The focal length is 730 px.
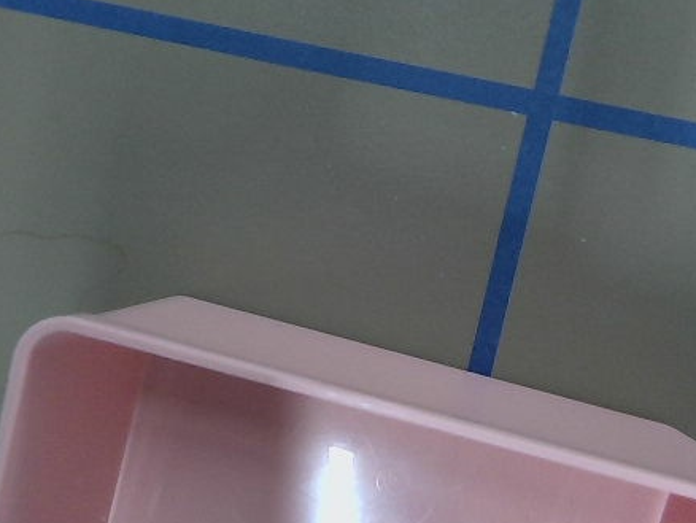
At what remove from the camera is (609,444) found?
22.4 centimetres

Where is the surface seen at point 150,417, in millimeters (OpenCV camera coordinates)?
(-82, 65, 306)

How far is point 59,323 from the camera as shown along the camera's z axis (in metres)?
0.200

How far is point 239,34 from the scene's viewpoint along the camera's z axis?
0.290 meters

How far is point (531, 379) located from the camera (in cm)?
30.0

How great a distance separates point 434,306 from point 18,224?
0.573 ft

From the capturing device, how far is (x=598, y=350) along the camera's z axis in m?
0.297

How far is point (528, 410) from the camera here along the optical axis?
24.4 centimetres

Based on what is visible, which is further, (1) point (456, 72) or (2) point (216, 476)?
(2) point (216, 476)

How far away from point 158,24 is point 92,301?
0.380 ft

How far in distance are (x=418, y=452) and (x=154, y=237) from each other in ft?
0.457

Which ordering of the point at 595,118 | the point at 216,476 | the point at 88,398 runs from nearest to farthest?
the point at 88,398
the point at 595,118
the point at 216,476

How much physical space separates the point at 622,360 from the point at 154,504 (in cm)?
20.2

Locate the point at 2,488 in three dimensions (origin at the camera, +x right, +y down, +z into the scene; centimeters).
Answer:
(-9.7, 6.4, 20.8)

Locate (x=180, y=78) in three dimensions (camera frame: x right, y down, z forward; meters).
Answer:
(-0.067, -0.073, 0.293)

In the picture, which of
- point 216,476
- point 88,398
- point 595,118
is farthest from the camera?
point 216,476

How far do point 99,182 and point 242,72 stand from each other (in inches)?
2.90

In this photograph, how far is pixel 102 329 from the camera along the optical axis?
20.0cm

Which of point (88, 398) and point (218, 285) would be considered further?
point (218, 285)

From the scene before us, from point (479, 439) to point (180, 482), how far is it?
0.523 ft

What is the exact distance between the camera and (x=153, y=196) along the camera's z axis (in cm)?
29.9

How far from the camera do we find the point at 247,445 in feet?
1.003

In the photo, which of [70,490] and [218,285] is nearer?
[70,490]
